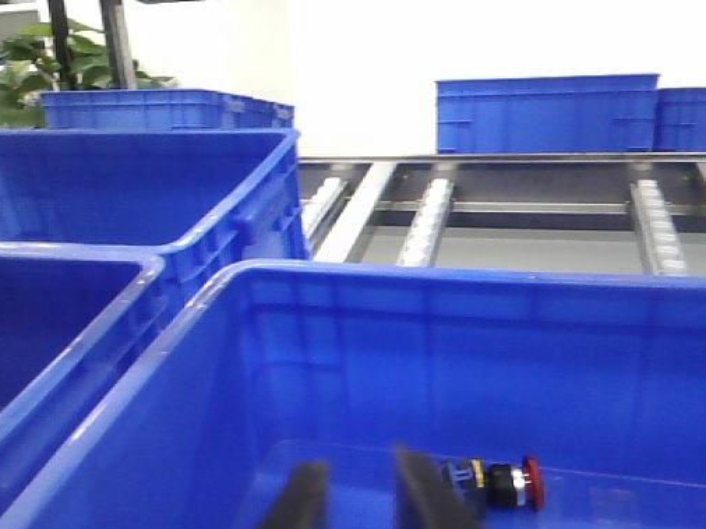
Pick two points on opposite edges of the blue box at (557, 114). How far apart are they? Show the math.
Physical span ≈ 42.5 cm
Edges: (439, 117), (655, 112)
Span in the image = sqrt((655 - 439)^2 + (117 - 112)^2) = 216 px
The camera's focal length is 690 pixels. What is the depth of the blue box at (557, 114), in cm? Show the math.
Depth = focal length * physical span / span in the image = 690 * 42.5 / 216 = 135.8 cm
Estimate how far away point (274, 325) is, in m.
0.504
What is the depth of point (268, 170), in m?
0.671
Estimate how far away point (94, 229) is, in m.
0.904
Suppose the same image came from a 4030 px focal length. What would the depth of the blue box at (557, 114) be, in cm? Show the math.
Depth = focal length * physical span / span in the image = 4030 * 42.5 / 216 = 792.9 cm
